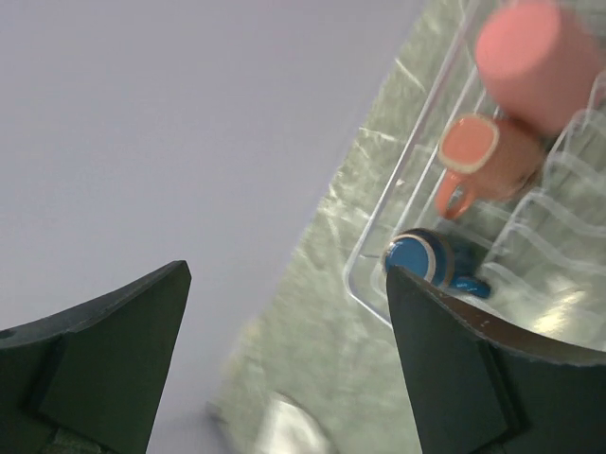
the point at (x=473, y=72) distance from lens	390 mm
the point at (x=148, y=326) z distance from camera	111 mm
the point at (x=551, y=260) depth (from camera)	333 mm
camera range to the point at (x=95, y=361)	84 mm
camera-to-point at (x=55, y=342) distance	71 mm
